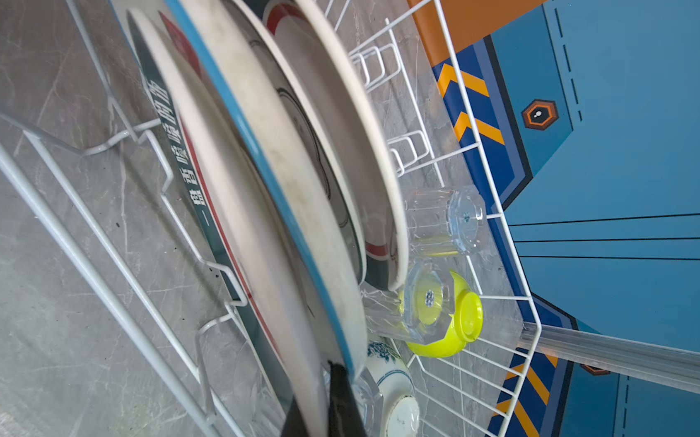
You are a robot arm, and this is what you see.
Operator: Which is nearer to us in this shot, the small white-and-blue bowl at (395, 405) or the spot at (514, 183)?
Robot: The small white-and-blue bowl at (395, 405)
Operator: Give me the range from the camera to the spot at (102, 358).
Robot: Approx. 17.7 cm
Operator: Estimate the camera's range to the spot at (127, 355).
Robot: Approx. 18.6 cm
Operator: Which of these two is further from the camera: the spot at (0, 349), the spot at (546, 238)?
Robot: The spot at (546, 238)
